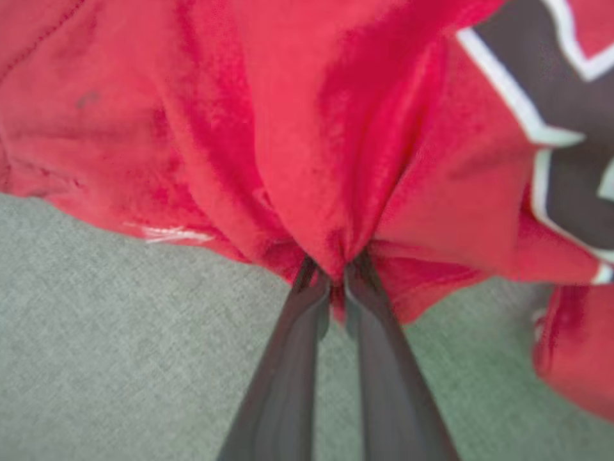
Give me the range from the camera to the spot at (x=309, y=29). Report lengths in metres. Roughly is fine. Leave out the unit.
0.07
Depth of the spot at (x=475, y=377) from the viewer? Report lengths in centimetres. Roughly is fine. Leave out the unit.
9
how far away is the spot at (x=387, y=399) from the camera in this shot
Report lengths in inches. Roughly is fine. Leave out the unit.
2
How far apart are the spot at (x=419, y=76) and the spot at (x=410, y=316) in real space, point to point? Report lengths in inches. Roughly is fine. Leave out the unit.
3
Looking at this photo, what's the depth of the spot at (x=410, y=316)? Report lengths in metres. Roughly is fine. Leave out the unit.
0.09
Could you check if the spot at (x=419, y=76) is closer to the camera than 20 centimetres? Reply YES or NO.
YES
